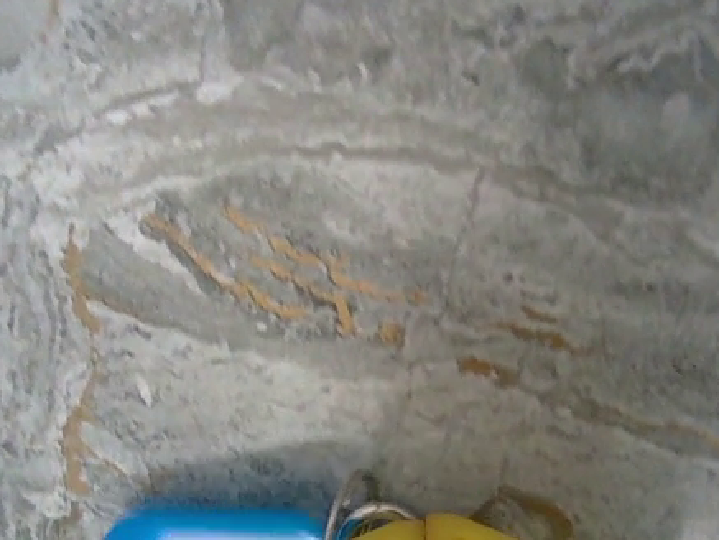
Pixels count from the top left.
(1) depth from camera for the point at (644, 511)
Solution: 8.3cm
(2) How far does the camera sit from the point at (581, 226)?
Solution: 7.6cm
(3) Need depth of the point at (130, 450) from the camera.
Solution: 10.8cm
